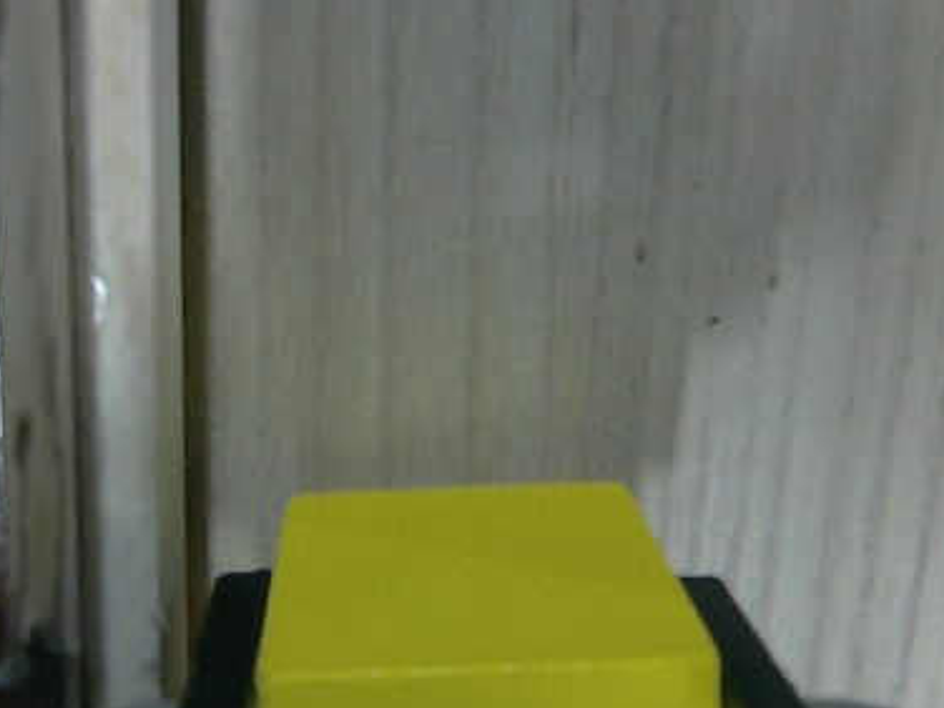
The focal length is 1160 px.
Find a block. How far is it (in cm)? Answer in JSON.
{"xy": [485, 654], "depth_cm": 12.5}
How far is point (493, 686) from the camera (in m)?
0.122
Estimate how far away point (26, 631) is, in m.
0.104
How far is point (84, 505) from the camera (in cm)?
12.5
